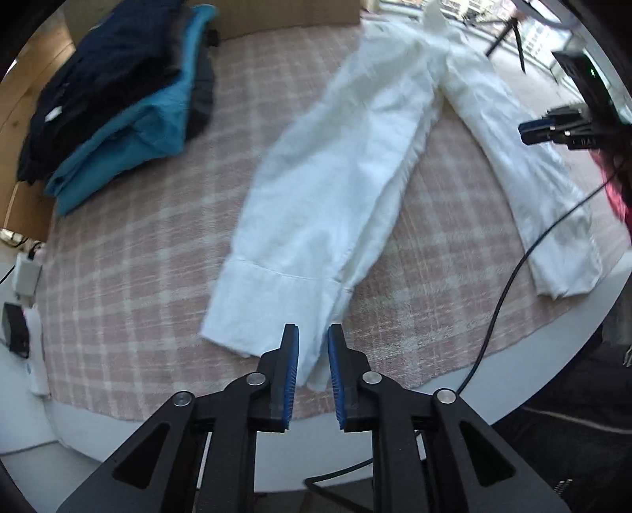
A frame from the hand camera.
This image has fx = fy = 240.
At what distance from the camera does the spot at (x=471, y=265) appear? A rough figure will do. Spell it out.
eight inches
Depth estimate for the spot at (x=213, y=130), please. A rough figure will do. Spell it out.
nine inches
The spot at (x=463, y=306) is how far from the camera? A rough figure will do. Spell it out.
eight inches
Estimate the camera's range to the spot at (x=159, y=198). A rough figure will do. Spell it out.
nine inches
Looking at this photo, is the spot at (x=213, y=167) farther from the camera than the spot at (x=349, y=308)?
yes
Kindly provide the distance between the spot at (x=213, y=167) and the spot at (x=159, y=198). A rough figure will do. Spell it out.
three inches
